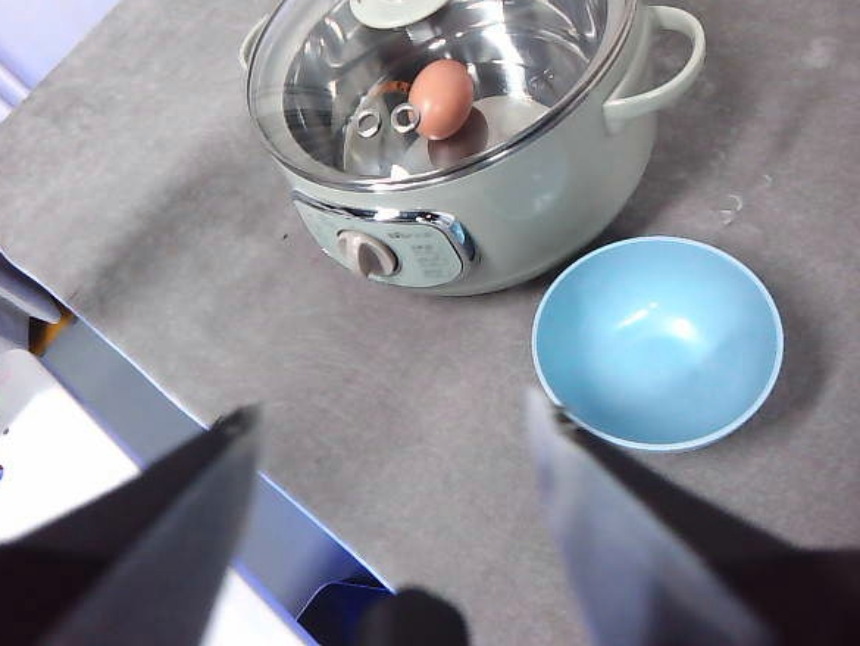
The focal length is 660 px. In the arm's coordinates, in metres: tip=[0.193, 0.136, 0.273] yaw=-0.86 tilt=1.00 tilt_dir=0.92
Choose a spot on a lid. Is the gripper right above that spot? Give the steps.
Lid: pixel (525, 19)
Spot straight below the gripper: (551, 618)
Error right in the image ≈ 0.035 m (measured parallel to the ground, though from here the point appears left of the landing spot)
Error up in the image ≈ 0.354 m
Image right, in the arm's axes = (cos(yaw), sin(yaw)) = (cos(-0.86), sin(-0.86)) = (0.652, -0.758)
Image up, in the arm's axes = (-sin(yaw), cos(yaw)) = (0.758, 0.652)
Move = error right * image right + error up * image up = 0.035 * (0.652, -0.758) + 0.354 * (0.758, 0.652) = (0.291, 0.204) m
Target = tip + move = (0.193, 0.136) + (0.291, 0.204) = (0.484, 0.340) m
Distance to move = sqrt(0.291^2 + 0.204^2) = 0.355 m
Lined up (within 0.02 m)? 0.355 >= 0.02, so no
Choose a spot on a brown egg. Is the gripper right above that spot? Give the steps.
Brown egg: pixel (443, 90)
Spot straight below the gripper: (551, 618)
Error right in the image ≈ -0.023 m
Error up in the image ≈ 0.298 m
Image right, in the arm's axes = (cos(yaw), sin(yaw)) = (cos(-0.86), sin(-0.86)) = (0.652, -0.758)
Image up, in the arm's axes = (-sin(yaw), cos(yaw)) = (0.758, 0.652)
Move = error right * image right + error up * image up = -0.023 * (0.652, -0.758) + 0.298 * (0.758, 0.652) = (0.211, 0.212) m
Target = tip + move = (0.193, 0.136) + (0.211, 0.212) = (0.404, 0.348) m
Distance to move = sqrt(0.211^2 + 0.212^2) = 0.299 m
Lined up (within 0.02 m)? 0.299 >= 0.02, so no
